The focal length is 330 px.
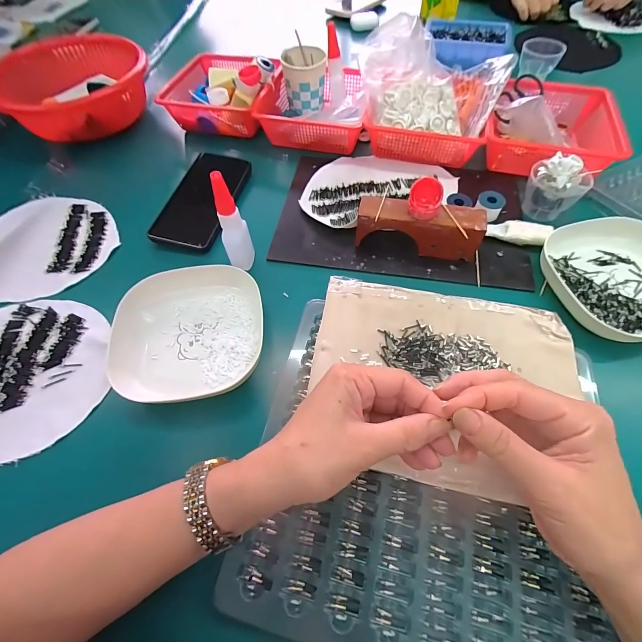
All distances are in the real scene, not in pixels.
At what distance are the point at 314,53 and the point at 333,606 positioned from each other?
0.65m

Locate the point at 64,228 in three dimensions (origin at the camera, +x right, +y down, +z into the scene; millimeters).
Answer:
(-328, -118, 425)

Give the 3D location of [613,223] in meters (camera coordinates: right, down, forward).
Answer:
(0.329, -0.110, 0.374)

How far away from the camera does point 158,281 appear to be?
347 millimetres

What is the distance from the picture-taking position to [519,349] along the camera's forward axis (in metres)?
0.30

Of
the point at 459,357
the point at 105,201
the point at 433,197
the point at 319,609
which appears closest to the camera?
the point at 319,609

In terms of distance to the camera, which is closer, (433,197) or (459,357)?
(459,357)

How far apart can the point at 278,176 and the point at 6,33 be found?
0.71 m

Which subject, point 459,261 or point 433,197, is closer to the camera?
point 433,197

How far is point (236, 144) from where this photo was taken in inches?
20.93

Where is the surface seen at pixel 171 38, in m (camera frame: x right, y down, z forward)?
(-0.314, -0.594, 0.700)

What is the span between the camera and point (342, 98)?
0.51m

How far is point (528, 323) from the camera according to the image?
312 mm

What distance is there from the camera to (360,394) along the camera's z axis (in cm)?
21.8

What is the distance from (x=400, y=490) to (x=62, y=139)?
623 millimetres

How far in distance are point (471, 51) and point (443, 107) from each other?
9.78 inches

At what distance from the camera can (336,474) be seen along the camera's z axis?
0.19 meters

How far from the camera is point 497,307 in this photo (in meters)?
0.32

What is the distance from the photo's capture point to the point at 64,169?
48.5cm

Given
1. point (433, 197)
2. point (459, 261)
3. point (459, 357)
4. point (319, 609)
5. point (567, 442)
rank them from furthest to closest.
point (459, 261) → point (433, 197) → point (459, 357) → point (319, 609) → point (567, 442)

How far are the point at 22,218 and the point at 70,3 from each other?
0.72 meters

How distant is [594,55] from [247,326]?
0.85 meters

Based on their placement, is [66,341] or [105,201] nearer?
[66,341]
